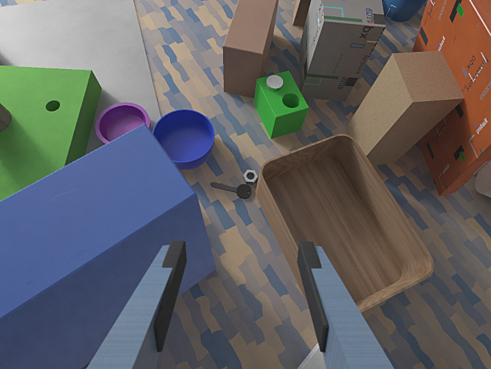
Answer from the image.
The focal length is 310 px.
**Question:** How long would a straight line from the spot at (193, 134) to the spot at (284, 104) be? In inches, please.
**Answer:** roughly 4.8 inches

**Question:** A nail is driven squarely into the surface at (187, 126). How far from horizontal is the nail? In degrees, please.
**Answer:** roughly 90°

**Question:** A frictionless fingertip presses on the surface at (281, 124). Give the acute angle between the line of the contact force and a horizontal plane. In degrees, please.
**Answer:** roughly 0°

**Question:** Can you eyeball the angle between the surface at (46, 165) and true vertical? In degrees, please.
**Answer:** roughly 90°

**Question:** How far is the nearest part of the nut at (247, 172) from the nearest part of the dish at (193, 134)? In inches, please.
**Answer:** roughly 1.9 inches

